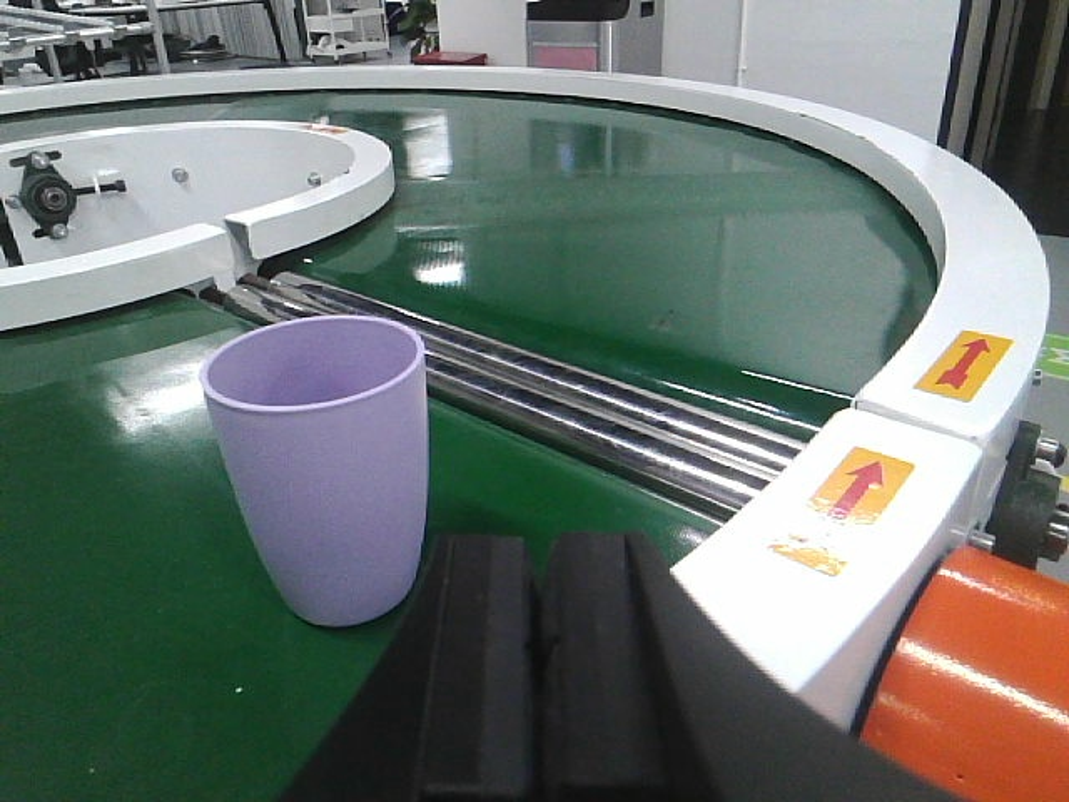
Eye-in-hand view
(1) Range to the lilac cup?
Solution: 270 mm
(2) How wide is the lilac cup, for grasping purposes?
Solution: 67 mm
(3) I'm wondering how far the belt is from the lilac cup.
Solution: 125 mm
